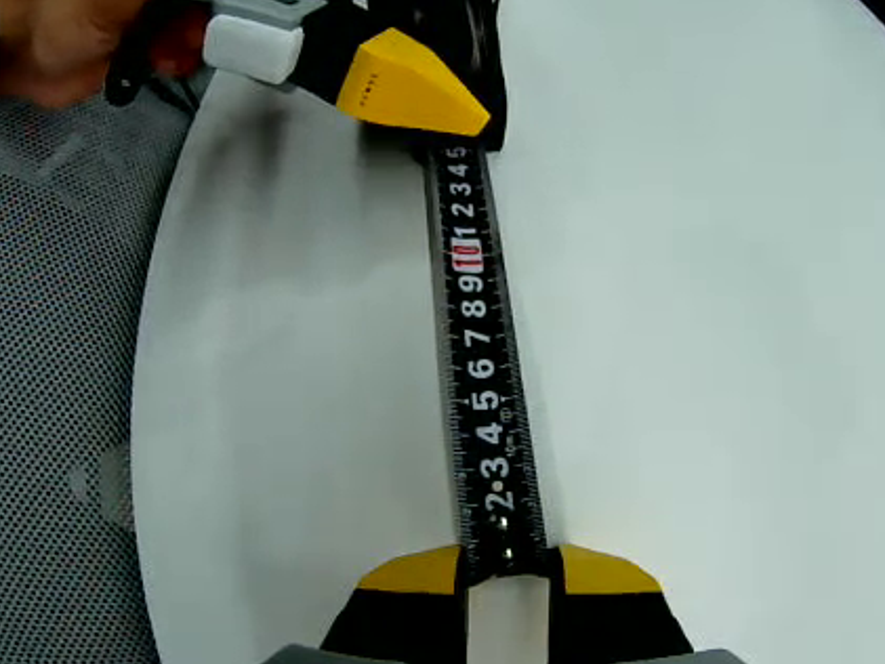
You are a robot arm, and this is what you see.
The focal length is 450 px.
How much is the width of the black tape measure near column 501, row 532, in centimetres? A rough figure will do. 2 centimetres
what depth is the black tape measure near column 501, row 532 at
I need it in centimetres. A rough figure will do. 11 centimetres
